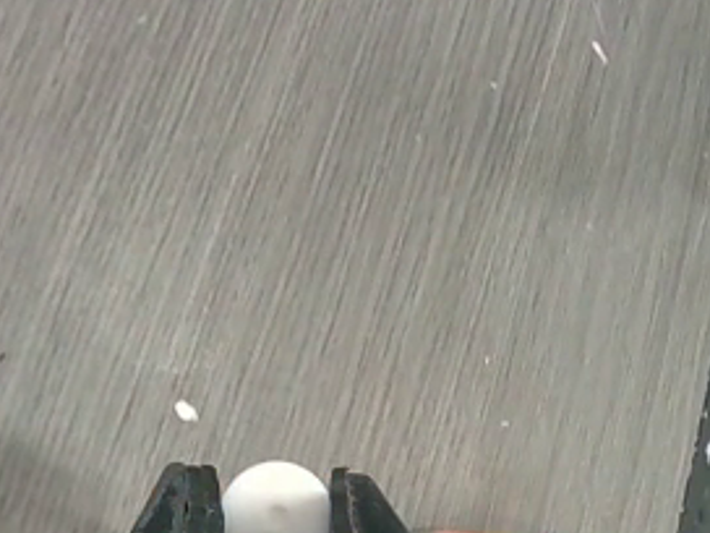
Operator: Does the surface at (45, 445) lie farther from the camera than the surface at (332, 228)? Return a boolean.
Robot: False
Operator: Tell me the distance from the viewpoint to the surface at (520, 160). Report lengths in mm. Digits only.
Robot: 299
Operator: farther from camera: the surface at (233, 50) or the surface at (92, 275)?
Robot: surface at (233, 50)
